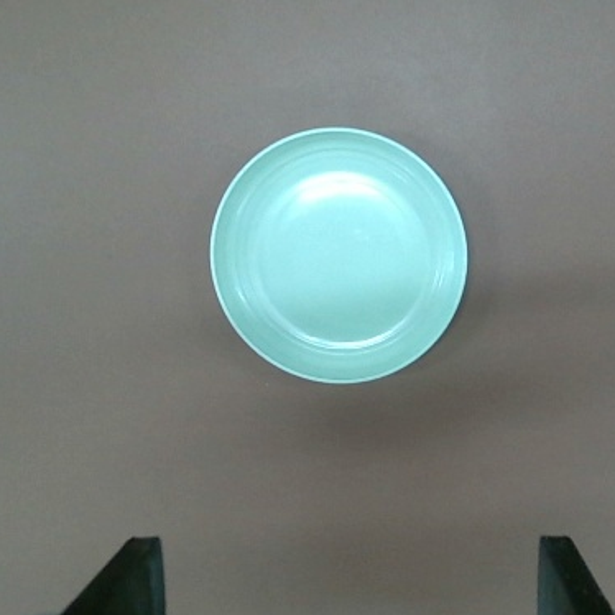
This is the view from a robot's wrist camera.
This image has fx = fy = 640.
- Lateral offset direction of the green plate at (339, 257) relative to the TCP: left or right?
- left
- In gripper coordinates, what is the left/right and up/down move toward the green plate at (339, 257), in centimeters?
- left: 3.3 centimetres and up: 7.3 centimetres
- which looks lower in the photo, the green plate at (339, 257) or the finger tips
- the finger tips
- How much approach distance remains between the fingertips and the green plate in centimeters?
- roughly 35.2 centimetres
